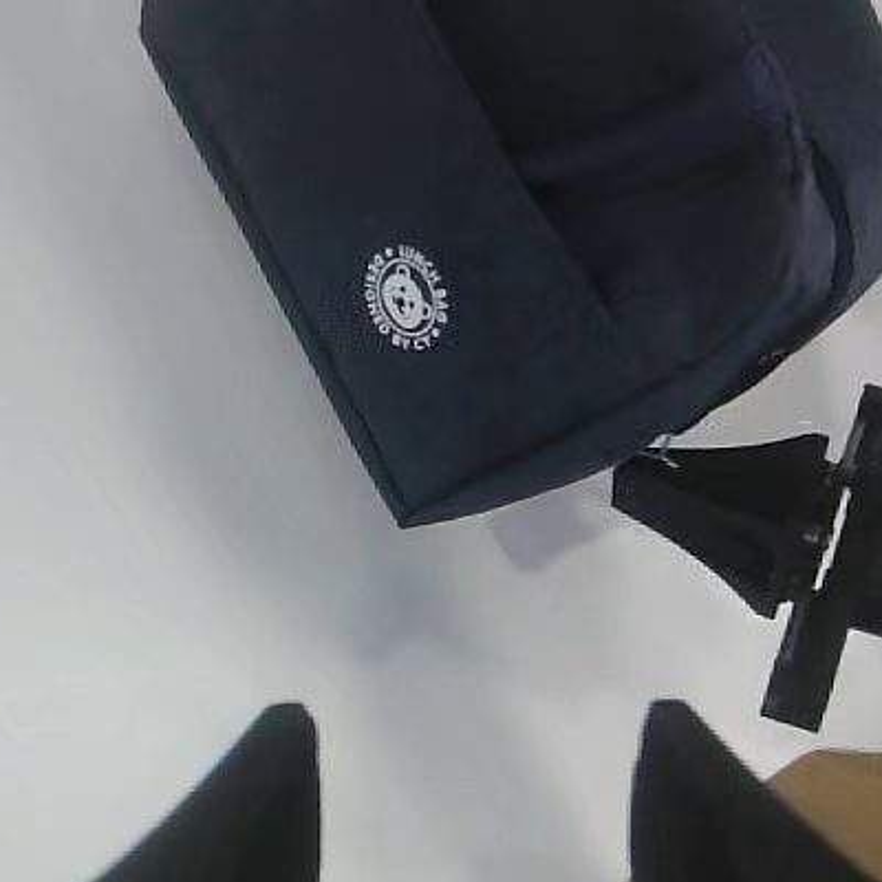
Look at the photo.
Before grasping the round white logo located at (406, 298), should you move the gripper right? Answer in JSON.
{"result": false}

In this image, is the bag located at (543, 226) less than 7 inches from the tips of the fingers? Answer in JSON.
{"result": false}

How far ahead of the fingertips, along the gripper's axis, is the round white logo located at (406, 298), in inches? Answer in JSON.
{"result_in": 11.1}

